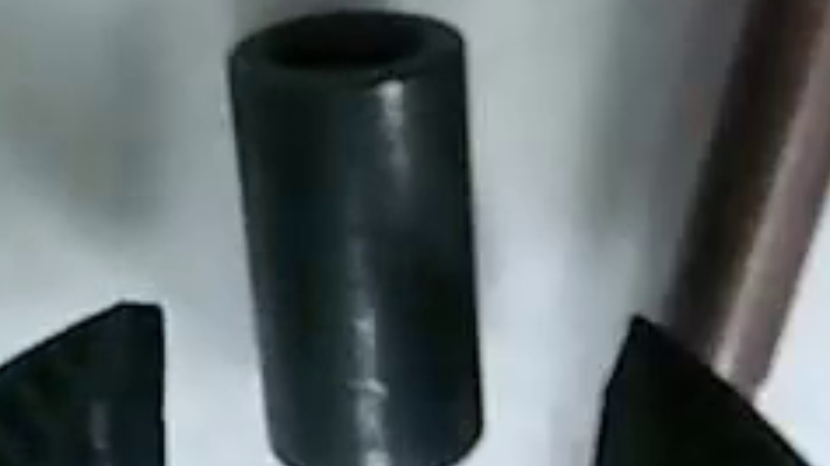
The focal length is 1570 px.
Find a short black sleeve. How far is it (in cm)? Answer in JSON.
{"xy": [358, 240], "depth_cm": 11.6}
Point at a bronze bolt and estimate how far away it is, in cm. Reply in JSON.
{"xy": [793, 138], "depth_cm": 12.3}
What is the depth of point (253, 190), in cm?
12.1
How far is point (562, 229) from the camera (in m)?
0.135
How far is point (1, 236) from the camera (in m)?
0.133
